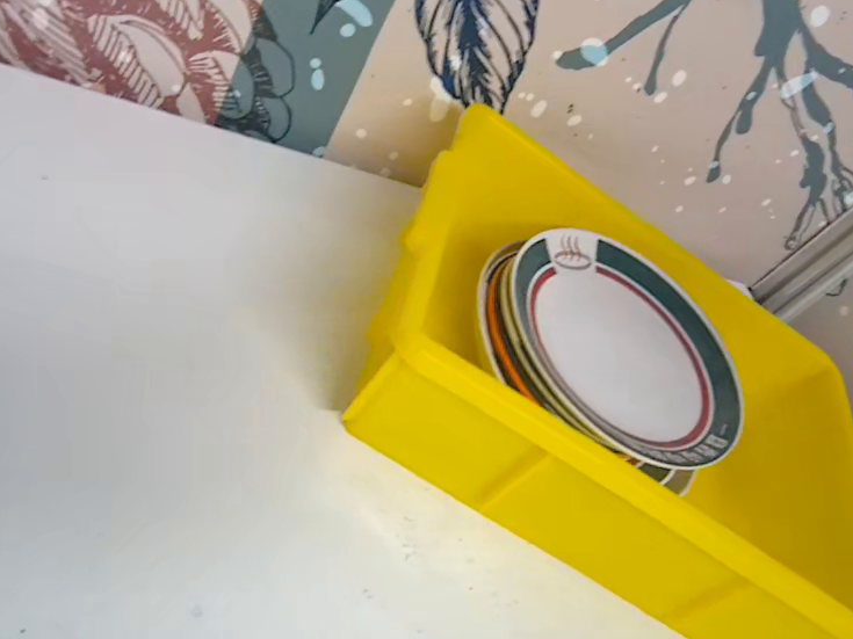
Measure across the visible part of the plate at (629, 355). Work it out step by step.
Physical size ≈ 17.9 cm
Edge pixels: (523, 245), (723, 456)
Size in pixels = sqrt((723 - 523)^2 + (456 - 245)^2) = 291 px
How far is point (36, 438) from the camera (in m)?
0.36
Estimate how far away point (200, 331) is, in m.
0.45
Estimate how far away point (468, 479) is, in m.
0.46
